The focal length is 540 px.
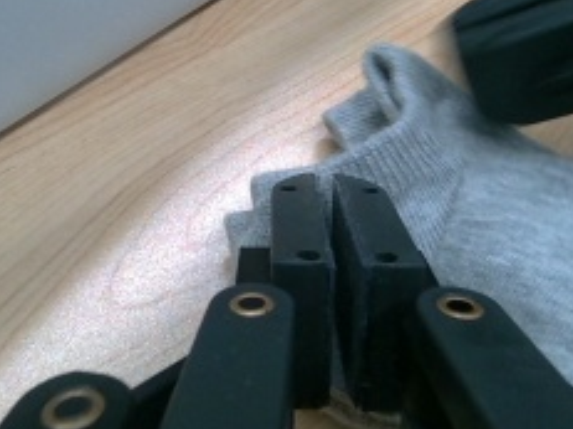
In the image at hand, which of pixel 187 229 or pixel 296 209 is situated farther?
pixel 187 229

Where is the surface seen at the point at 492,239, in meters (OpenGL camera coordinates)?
(0.040, -0.005, -0.105)

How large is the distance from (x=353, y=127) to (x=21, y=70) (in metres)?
0.079

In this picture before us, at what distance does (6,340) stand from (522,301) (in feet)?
0.323

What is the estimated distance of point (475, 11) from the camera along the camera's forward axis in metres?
0.112

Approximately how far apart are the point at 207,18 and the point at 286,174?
3.06 inches

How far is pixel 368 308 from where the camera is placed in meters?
0.075

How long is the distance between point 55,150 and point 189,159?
0.033m

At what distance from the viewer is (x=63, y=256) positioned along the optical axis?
11.6 cm

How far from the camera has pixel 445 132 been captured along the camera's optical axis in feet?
0.387

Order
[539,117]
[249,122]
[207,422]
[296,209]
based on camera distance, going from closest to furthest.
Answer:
[207,422]
[296,209]
[539,117]
[249,122]

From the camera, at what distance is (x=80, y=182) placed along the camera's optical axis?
127 millimetres

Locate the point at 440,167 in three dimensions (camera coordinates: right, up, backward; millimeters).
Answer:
(32, 10, -113)

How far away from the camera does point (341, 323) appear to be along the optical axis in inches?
3.34

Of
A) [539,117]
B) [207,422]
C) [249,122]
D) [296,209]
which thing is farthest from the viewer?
[249,122]

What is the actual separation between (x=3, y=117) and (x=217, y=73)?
2.27 inches

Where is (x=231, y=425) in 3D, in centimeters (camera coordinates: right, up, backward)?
(-0.5, -2.0, -5.2)

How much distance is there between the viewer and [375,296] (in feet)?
0.246

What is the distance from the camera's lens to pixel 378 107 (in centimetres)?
13.0

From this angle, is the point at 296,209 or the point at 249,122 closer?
the point at 296,209

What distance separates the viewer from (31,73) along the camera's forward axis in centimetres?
12.4

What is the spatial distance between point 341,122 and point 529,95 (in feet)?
0.142
